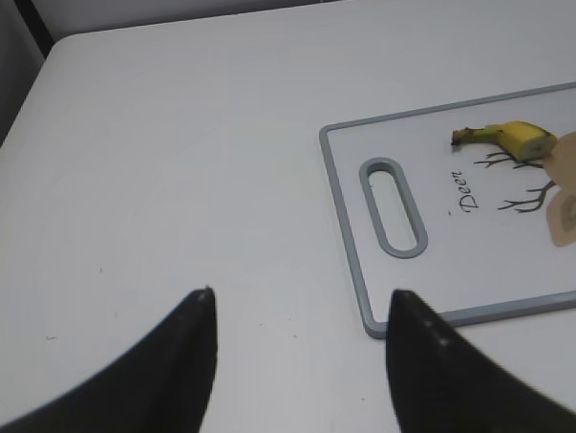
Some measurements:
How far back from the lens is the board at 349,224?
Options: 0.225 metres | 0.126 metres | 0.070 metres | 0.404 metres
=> 0.404 metres
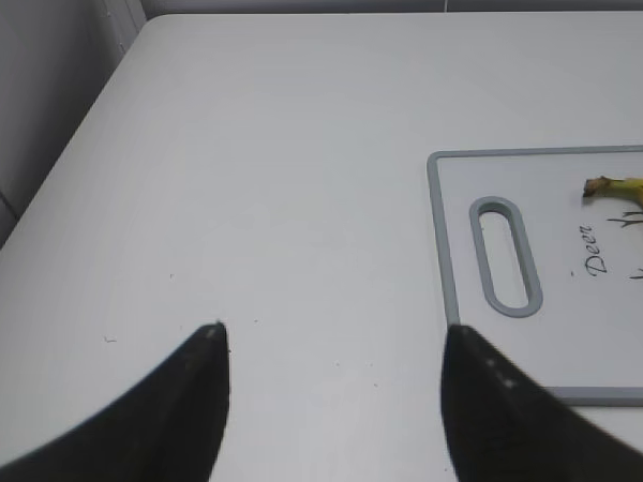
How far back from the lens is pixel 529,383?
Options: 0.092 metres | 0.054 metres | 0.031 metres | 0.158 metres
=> 0.092 metres
